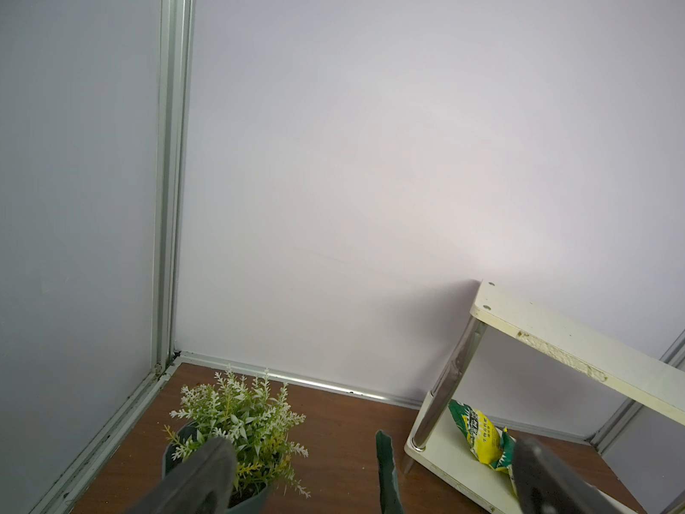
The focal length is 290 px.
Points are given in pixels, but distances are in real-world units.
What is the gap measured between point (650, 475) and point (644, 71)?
32.48 inches

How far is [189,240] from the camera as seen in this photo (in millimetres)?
585

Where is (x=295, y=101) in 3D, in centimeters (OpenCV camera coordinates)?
(-7.4, -23.7, 50.2)

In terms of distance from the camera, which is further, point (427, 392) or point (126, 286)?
point (427, 392)

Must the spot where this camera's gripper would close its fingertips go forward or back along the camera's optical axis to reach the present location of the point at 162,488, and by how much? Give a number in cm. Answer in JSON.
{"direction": "back", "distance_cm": 2.3}

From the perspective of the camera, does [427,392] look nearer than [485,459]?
No

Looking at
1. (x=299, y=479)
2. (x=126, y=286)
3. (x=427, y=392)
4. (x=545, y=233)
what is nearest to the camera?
(x=299, y=479)

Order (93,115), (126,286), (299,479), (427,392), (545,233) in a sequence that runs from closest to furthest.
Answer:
(93,115)
(299,479)
(126,286)
(545,233)
(427,392)

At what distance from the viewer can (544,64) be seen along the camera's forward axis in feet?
1.529

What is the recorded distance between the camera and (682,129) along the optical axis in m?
0.483

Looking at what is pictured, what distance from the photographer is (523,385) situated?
2.178ft

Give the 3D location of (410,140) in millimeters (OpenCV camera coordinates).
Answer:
(123, -189, 510)

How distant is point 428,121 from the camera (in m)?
0.499

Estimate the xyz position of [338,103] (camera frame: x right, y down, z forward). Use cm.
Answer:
(-0.3, -23.7, 49.8)

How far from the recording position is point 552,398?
2.209 feet

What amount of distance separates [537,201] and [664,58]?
0.902ft

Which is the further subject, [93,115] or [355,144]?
[355,144]

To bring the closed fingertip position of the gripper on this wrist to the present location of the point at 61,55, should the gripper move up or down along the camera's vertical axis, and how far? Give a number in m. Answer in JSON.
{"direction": "up", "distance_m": 0.240}

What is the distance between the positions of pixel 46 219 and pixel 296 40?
391 millimetres

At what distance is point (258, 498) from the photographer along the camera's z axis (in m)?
0.324

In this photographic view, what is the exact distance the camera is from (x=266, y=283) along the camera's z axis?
60.6 cm

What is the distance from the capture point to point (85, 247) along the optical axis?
0.400 metres

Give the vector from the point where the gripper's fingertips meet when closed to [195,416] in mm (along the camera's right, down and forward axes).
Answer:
(-178, 118, 253)

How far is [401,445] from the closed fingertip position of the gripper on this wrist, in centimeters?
57.5

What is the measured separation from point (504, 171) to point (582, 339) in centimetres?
30.1

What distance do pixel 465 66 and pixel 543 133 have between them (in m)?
0.181

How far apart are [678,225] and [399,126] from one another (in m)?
0.605
